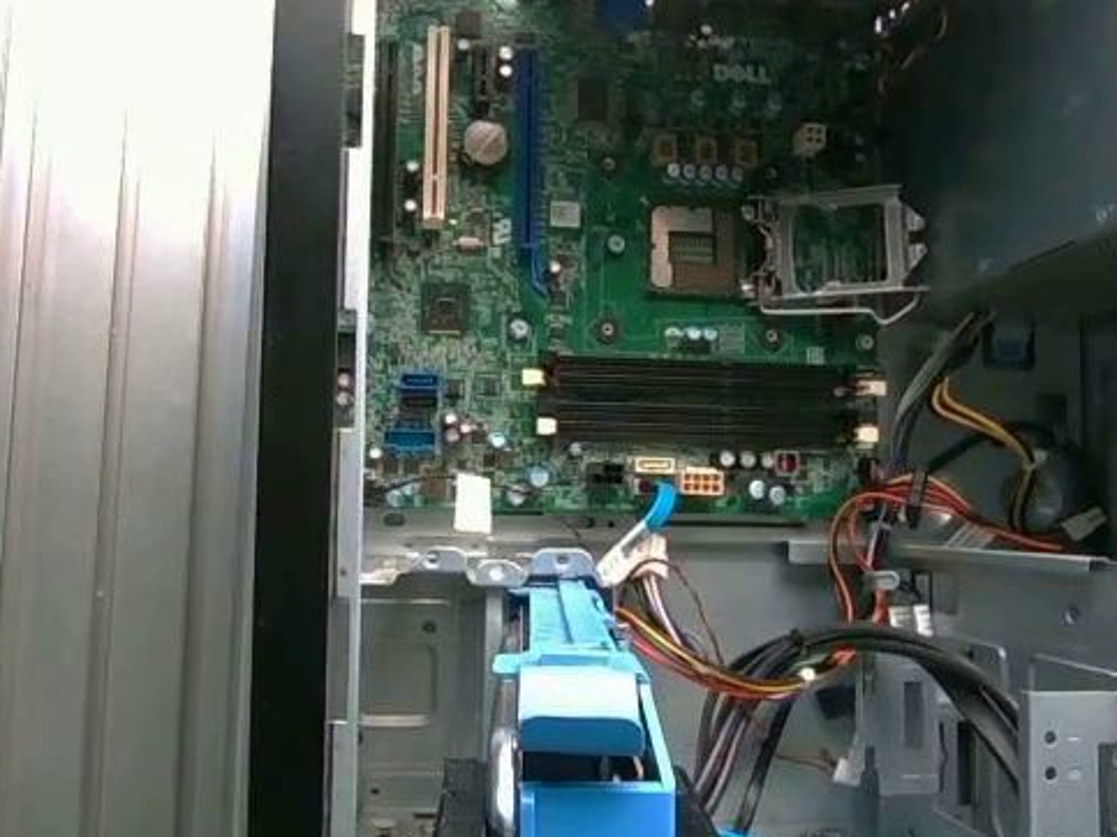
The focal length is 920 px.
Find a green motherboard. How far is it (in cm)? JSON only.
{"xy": [581, 176], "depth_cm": 40.7}
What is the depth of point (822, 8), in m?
0.420
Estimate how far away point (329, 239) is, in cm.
23.7
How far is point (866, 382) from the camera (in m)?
0.395
